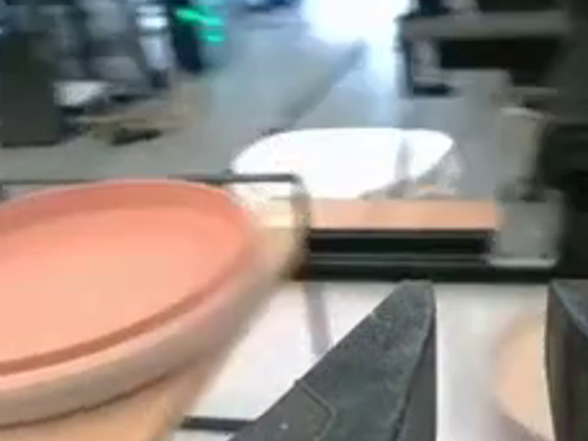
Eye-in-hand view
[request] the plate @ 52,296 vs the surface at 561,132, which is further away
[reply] The surface at 561,132.
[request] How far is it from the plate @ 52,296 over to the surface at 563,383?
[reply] 371 millimeters.
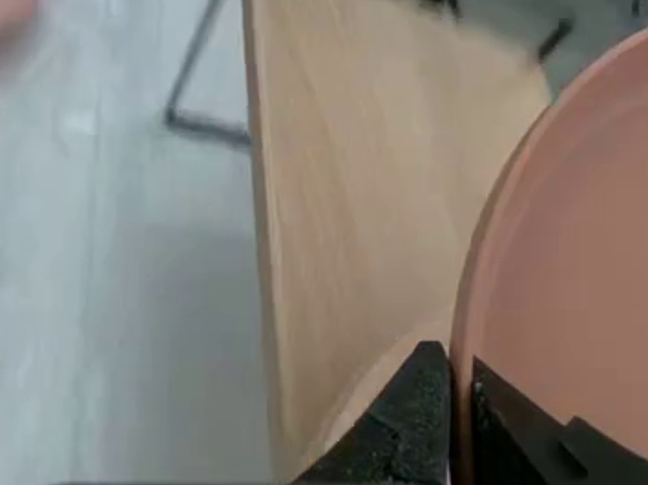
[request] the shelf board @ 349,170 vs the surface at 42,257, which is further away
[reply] The surface at 42,257.
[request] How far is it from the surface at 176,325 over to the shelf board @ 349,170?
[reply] 149 millimeters.
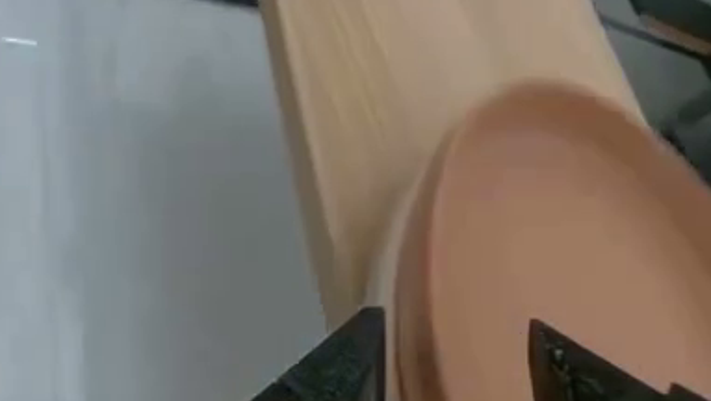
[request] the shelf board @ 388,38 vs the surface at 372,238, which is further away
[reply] The shelf board @ 388,38.
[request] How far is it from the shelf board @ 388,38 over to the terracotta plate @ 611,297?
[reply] 110 millimeters.
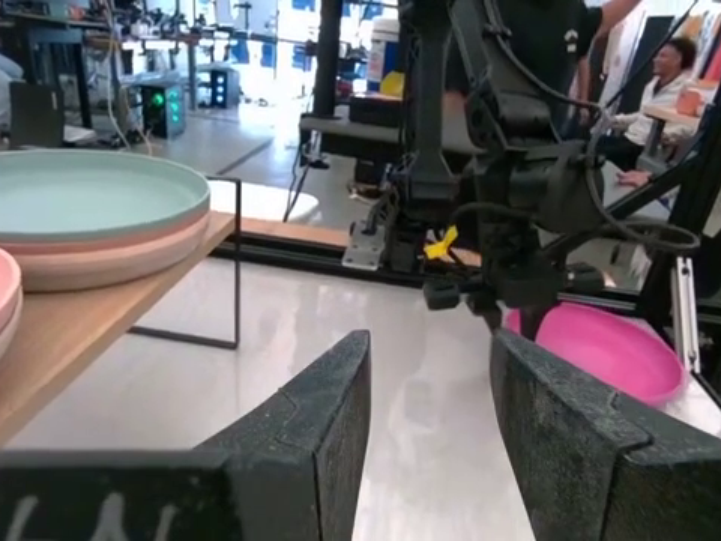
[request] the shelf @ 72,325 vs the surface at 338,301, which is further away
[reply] The surface at 338,301.
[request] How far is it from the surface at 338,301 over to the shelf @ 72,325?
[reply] 394 millimeters.
